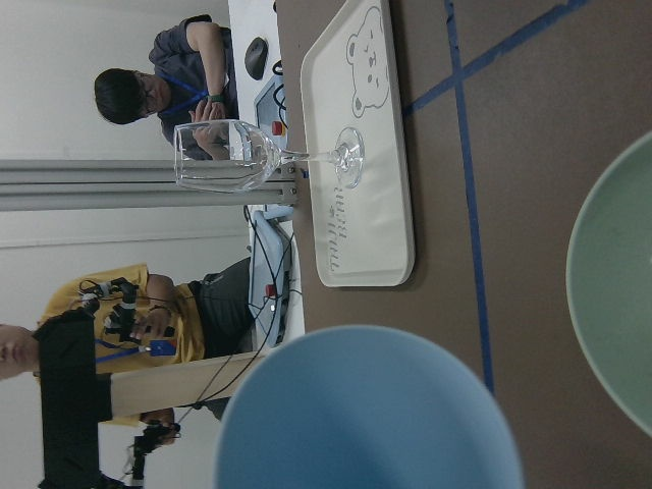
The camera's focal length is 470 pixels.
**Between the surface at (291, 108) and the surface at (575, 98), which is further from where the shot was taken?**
surface at (291, 108)

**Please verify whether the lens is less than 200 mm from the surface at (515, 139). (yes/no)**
no

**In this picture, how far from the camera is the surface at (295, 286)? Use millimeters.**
1058

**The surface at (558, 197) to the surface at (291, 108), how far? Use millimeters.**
496

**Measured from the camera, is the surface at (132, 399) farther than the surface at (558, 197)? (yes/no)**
yes

